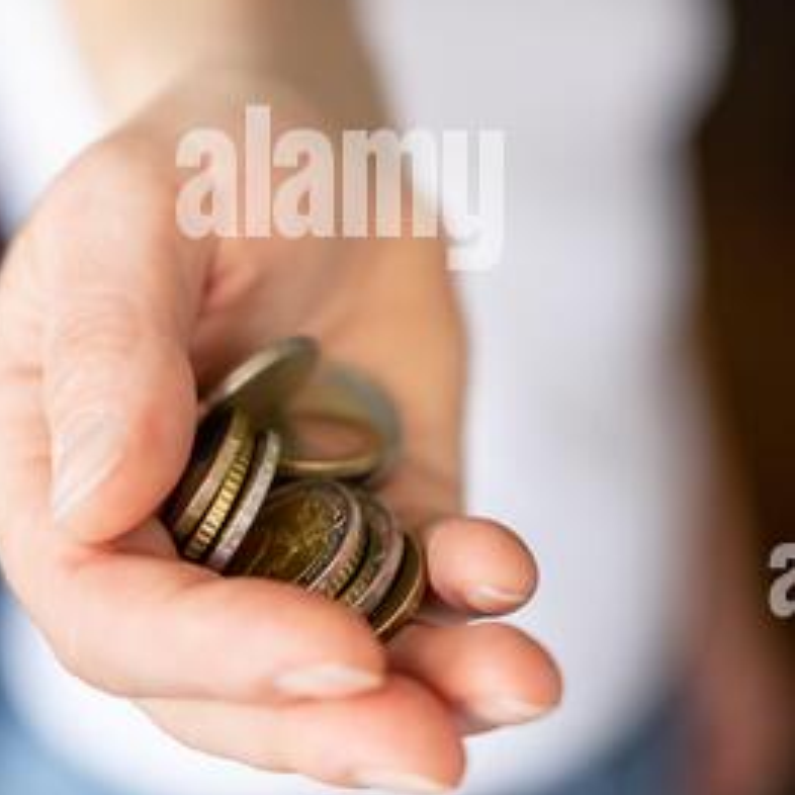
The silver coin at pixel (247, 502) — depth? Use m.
approximately 0.417 metres
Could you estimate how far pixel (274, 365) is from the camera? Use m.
approximately 0.450 metres
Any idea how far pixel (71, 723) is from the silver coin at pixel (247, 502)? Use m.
approximately 0.214 metres
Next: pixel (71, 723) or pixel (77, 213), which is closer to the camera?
pixel (77, 213)
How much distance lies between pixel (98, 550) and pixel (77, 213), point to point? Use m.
approximately 0.062 metres
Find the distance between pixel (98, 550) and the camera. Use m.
approximately 0.401 metres
